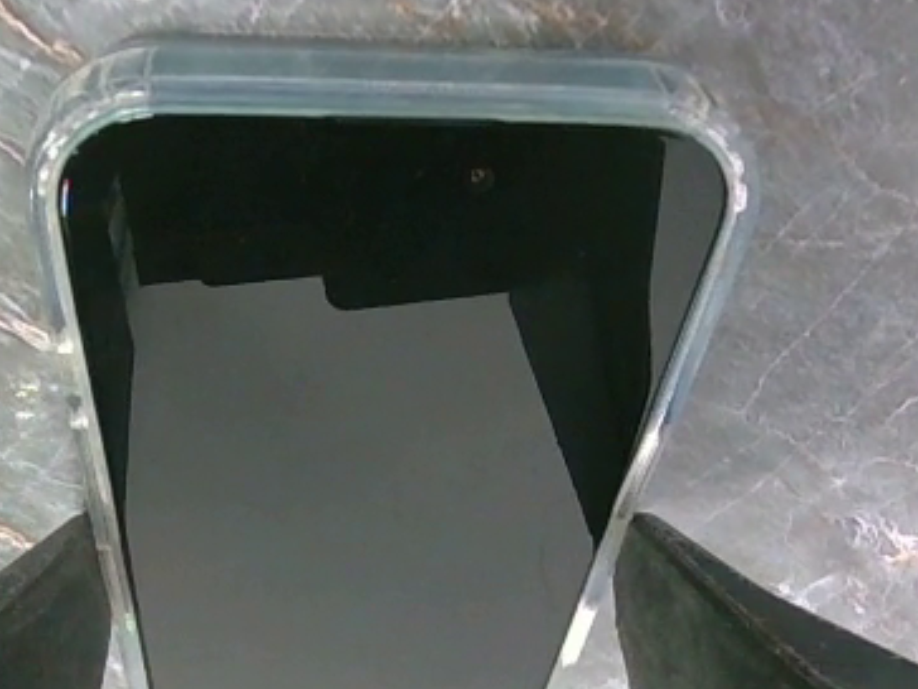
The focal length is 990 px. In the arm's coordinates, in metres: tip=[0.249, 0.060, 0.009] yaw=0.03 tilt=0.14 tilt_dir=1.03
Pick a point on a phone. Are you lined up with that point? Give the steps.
Phone: pixel (387, 427)
Spot straight below the gripper: (369, 541)
Offset right in the image ≈ 0.002 m
Offset up in the image ≈ 0.027 m
Image right, in the arm's axes = (cos(yaw), sin(yaw)) = (cos(0.03), sin(0.03)) = (1.000, 0.030)
Image up, in the arm's axes = (-sin(yaw), cos(yaw)) = (-0.030, 1.000)
Move = offset right · image right + offset up · image up = 0.002 · (1.000, 0.030) + 0.027 · (-0.030, 1.000) = (0.001, 0.027) m
Goal = tip + move = (0.249, 0.060) + (0.001, 0.027) = (0.250, 0.087) m
Distance to move = √(0.001² + 0.027²) = 0.027 m
Lined up (within 0.02 m)? 0.027 ≥ 0.02, so no
